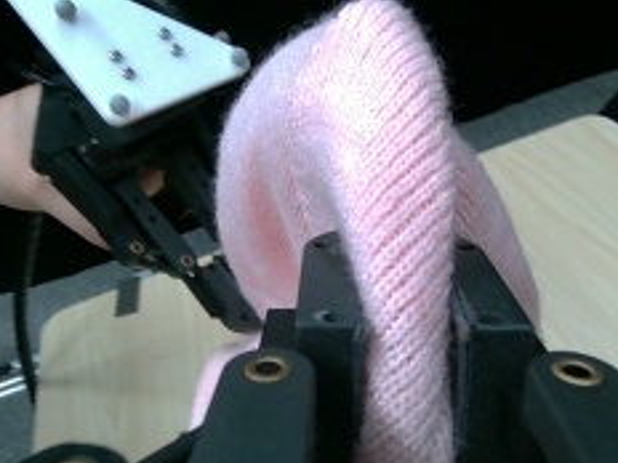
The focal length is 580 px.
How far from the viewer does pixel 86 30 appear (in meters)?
0.194

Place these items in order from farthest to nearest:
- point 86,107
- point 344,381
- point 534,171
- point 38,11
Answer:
point 534,171 > point 86,107 > point 38,11 > point 344,381

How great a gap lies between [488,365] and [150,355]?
0.457 metres

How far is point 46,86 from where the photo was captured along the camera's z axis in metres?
0.240

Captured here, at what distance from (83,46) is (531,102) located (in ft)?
4.736

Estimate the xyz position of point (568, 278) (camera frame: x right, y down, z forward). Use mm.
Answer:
(207, 37, 451)

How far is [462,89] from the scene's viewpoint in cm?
132.4

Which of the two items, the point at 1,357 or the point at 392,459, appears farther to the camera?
the point at 1,357

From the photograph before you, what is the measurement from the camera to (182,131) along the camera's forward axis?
0.853ft

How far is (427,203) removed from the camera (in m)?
0.083

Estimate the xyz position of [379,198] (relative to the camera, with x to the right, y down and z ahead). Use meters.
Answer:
(0.010, -0.005, 0.084)

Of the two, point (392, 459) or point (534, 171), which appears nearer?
point (392, 459)

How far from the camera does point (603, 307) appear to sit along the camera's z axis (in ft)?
1.394

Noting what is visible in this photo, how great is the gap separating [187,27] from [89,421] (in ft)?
1.192

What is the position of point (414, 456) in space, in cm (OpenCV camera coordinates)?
(1.5, 3.1, 7.9)

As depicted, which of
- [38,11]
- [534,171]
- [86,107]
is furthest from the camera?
[534,171]

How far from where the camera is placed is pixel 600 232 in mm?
476

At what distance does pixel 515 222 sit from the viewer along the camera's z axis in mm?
505

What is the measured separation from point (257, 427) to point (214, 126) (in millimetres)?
225

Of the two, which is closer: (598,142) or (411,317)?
(411,317)

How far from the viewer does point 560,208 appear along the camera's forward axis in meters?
0.505

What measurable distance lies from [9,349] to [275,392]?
162.8cm

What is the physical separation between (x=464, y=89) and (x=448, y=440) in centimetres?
133.9
